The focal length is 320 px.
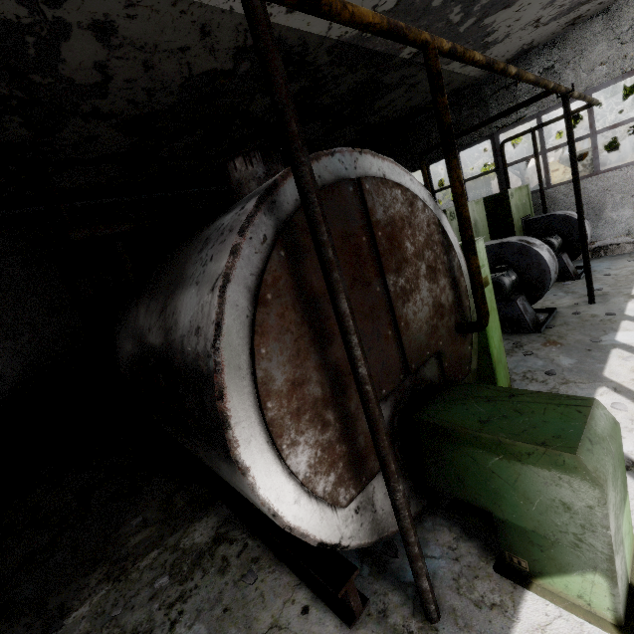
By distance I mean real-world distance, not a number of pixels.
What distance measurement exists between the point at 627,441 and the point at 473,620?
266 centimetres

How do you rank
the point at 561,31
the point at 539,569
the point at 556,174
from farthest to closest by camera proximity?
the point at 556,174 > the point at 561,31 > the point at 539,569

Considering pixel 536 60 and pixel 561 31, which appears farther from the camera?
pixel 536 60

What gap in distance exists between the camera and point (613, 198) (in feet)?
32.7

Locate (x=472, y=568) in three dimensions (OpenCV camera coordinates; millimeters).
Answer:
(1340, 2175, 2758)

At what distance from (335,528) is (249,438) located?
1.16m

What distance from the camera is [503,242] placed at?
7.03 meters

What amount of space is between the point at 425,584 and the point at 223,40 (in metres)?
7.98

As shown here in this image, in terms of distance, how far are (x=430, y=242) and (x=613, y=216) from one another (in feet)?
35.3

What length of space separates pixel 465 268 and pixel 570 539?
9.53 ft

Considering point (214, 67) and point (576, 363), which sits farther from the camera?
point (214, 67)

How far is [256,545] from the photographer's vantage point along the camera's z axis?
12.0 feet

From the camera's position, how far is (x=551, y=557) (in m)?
2.32

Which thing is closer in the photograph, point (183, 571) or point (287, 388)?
point (287, 388)

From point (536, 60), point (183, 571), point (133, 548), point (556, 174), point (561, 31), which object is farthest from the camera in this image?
point (556, 174)

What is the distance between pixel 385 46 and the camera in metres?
7.33

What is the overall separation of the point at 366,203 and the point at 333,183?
41 cm

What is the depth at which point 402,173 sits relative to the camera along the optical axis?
330 cm

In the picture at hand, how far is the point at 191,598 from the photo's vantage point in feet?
10.7

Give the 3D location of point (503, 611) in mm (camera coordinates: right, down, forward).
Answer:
(1407, 2228, 2414)

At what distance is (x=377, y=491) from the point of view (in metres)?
2.86

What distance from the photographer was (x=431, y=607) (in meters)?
2.44

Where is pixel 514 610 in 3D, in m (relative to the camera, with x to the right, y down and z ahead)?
(1.48, 2.21, 2.40)
